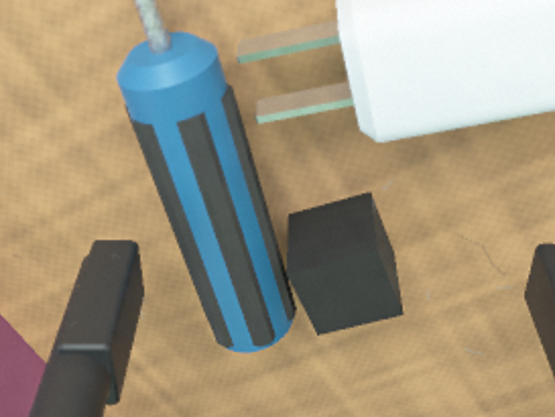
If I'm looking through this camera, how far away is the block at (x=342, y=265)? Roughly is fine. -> Maybe 6 inches.
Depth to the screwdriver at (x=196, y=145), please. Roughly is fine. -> I'd estimate 5 inches.
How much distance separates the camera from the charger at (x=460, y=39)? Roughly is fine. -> I'd say 5 inches.
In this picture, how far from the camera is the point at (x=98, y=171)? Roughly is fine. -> Roughly 6 inches from the viewpoint.
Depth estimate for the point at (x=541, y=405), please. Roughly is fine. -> About 8 inches.
